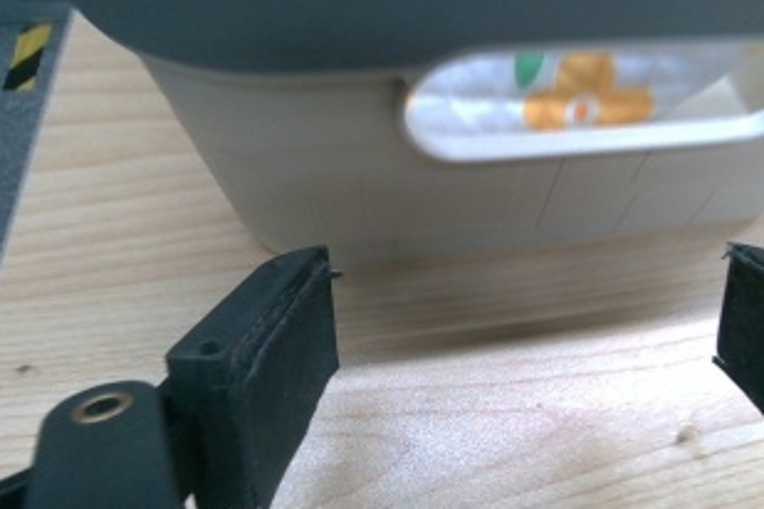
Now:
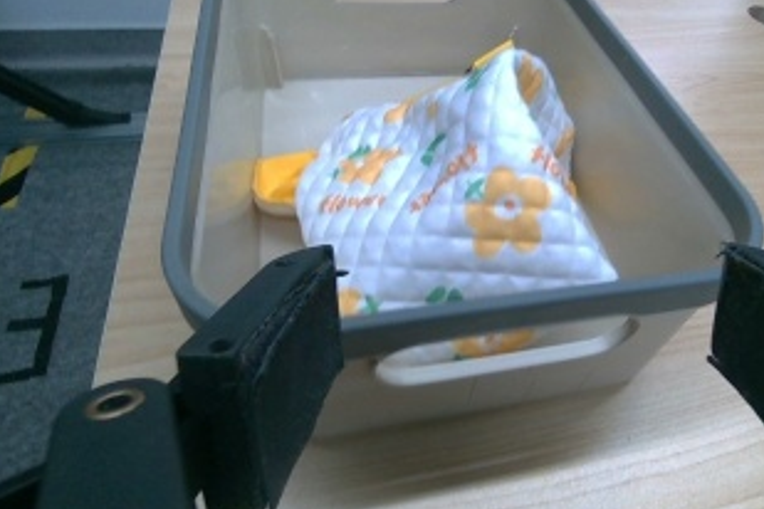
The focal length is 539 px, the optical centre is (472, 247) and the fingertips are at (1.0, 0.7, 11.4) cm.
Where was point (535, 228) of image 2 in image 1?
out of view
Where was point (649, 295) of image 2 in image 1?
out of view
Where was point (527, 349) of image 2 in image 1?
[642, 125]
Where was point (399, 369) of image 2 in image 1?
[441, 136]
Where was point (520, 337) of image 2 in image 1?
[629, 111]
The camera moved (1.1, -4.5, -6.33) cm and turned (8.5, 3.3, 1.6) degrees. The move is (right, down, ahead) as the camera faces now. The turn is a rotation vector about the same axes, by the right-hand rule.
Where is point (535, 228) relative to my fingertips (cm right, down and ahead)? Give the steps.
Match in image 1: out of view, so can't triangulate
Depth ~ 17.8 cm
Right of the camera = (x - centre x) * depth / focal length = (535 - 472) * 17.8 / 539 = 2.1 cm
Down from the camera = (y - centre y) * depth / focal length = (228 - 247) * 17.8 / 539 = -0.6 cm
Offset = (right, down, depth) - fingertips = (2.1, -0.6, 17.8) - (1.0, 0.7, 11.4) = (1.1, -1.3, 6.4) cm
Is that point where the fingertips would close? no
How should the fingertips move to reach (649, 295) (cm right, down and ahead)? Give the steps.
Match in image 1: out of view, so can't triangulate
Depth ~ 16.2 cm
Right of the camera = (x - centre x) * depth / focal length = (649 - 472) * 16.2 / 539 = 5.3 cm
Down from the camera = (y - centre y) * depth / focal length = (295 - 247) * 16.2 / 539 = 1.4 cm
Offset = (right, down, depth) - fingertips = (5.3, 1.4, 16.2) - (1.0, 0.7, 11.4) = (4.3, 0.7, 4.8) cm
Is that point where the fingertips would close? no
